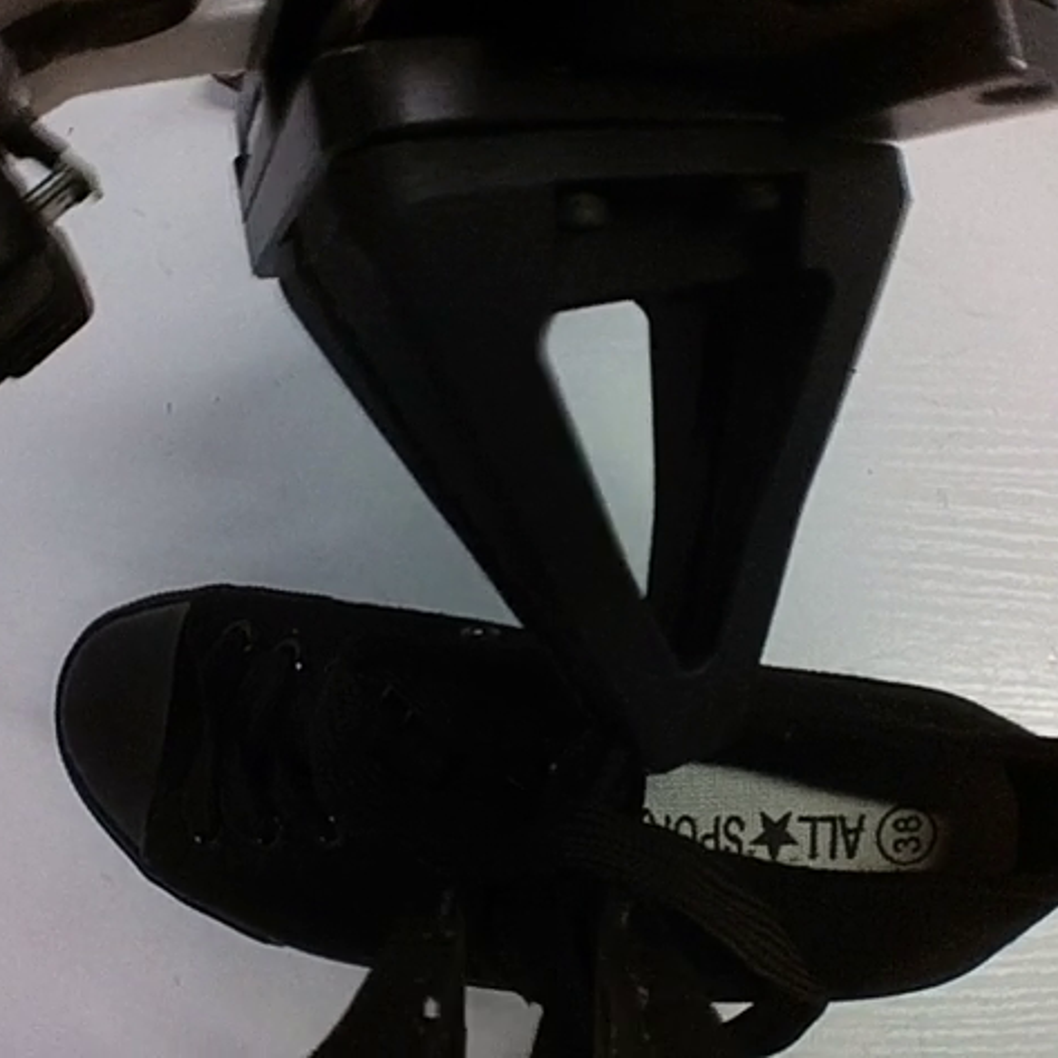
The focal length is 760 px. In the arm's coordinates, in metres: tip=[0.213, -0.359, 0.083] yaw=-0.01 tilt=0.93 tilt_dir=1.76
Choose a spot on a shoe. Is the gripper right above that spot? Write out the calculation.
Shoe: pixel (381, 788)
Going straight down, the gripper lands at: (575, 887)
Error right in the picture ≈ -0.039 m
Error up in the picture ≈ 0.018 m
Picture right, in the arm's axes = (cos(yaw), sin(yaw)) = (cos(-0.01), sin(-0.01)) = (1.000, -0.010)
Picture up, in the arm's axes = (-sin(yaw), cos(yaw)) = (0.010, 1.000)
Move = error right × picture right + error up × picture up = -0.039 × (1.000, -0.010) + 0.018 × (0.010, 1.000) = (-0.039, 0.018) m
Target = tip + move = (0.213, -0.359) + (-0.039, 0.018) = (0.174, -0.341) m
Length of the move = √((-0.039)² + 0.018²) = 0.043 m
Lined up (within 0.02 m)? 0.043 ≥ 0.02, so no
